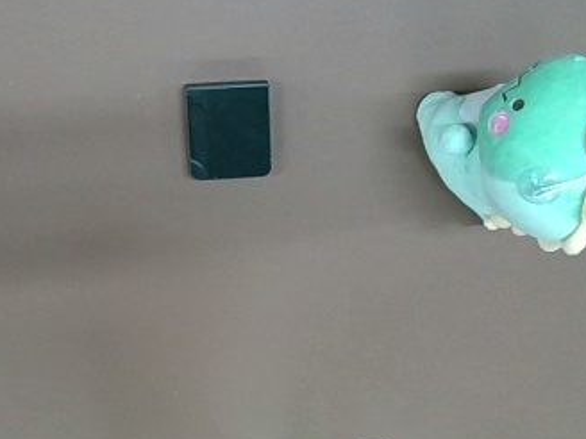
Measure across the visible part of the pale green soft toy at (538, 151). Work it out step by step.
Real size ≈ 12.5 cm
Endpoints: (517, 77), (569, 253)
Apparent size = √((569 − 517)² + (253 − 77)²) = 184 px
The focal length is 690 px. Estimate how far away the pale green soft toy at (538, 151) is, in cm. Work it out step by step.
Depth = focal length × real size ÷ apparent size = 690 × 12.5 ÷ 184 = 46.9 cm
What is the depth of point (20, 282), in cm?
65.0
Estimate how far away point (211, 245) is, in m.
0.638
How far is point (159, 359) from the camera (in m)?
0.674
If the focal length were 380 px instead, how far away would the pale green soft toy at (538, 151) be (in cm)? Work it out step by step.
Depth = focal length × real size ÷ apparent size = 380 × 12.5 ÷ 184 = 25.8 cm
